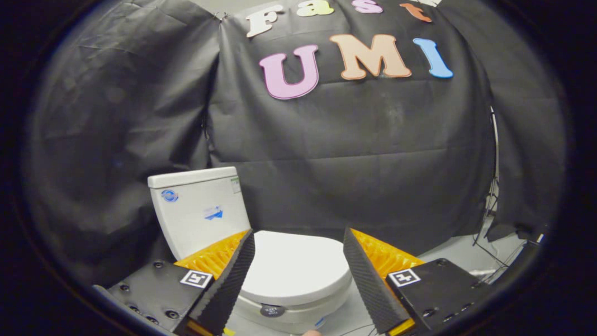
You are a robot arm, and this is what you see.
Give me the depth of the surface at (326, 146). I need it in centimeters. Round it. 76 cm
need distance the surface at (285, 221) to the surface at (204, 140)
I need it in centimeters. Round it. 63 cm
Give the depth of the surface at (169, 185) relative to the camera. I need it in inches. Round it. 18 in
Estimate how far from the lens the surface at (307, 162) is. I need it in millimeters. 796 mm
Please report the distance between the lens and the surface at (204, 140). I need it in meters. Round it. 0.86 m
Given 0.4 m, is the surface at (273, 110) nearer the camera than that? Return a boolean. False
